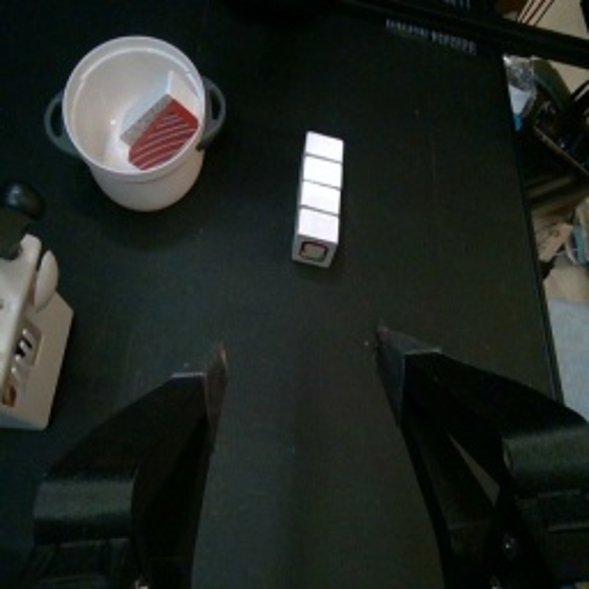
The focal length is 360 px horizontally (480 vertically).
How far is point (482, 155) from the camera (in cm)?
41.3
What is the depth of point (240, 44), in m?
0.409
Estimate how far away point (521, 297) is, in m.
0.365
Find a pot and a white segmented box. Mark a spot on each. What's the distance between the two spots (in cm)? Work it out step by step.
Pot: at (102, 113), depth: about 32.4 cm
White segmented box: at (320, 196), depth: about 32.4 cm
Gap across the image: about 20.6 cm
Depth gap = 32.4 - 32.4 = 0.0 cm
Distance = sqrt(gap across the image^2 + depth gap^2) = sqrt(20.6^2 + 0.0^2) = 20.6 cm
